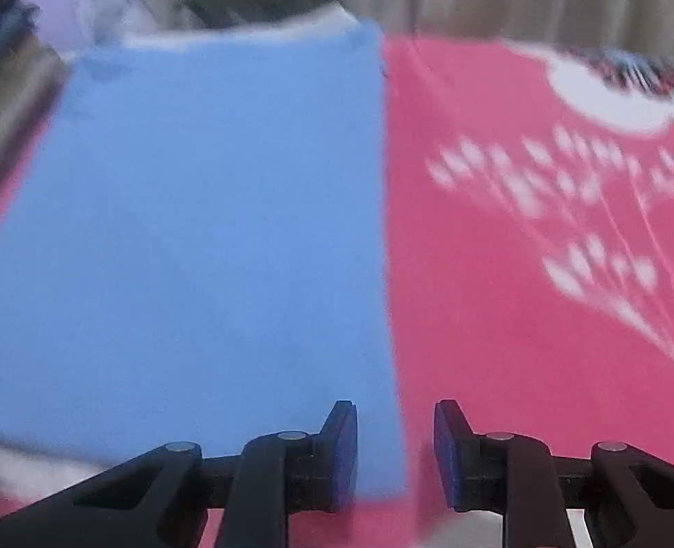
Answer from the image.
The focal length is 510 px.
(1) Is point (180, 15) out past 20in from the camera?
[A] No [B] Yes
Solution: [B]
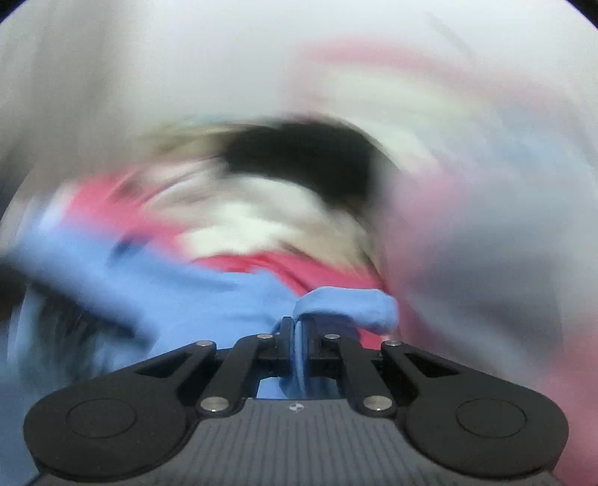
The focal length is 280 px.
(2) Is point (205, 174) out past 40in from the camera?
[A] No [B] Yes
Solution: [A]
